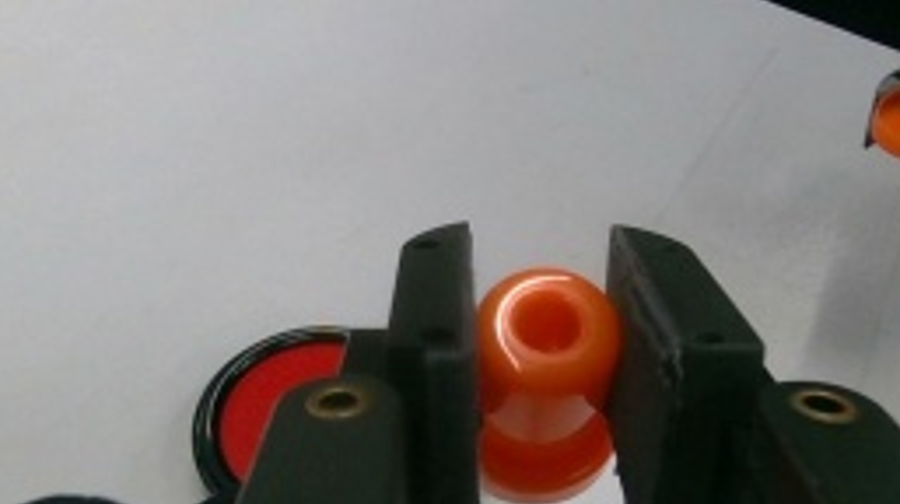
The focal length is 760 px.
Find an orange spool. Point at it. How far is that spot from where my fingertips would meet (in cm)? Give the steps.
Where the fingertips would meet: pixel (520, 331), depth ≈ 10.8 cm
Orange spool: pixel (544, 320), depth ≈ 9.9 cm
Forward = object depth − fingertip depth = 9.9 − 10.8 = -0.9 cm
Right of the fingertips ≈ 0.3 cm
Down from the fingertips ≈ -0.1 cm
Distance = √(forward² + right² + down²) = √((-0.9)² + 0.3² + (-0.1)²) = 1.0 cm
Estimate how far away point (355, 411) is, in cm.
7.2
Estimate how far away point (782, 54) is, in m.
0.41
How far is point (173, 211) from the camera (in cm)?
26.2
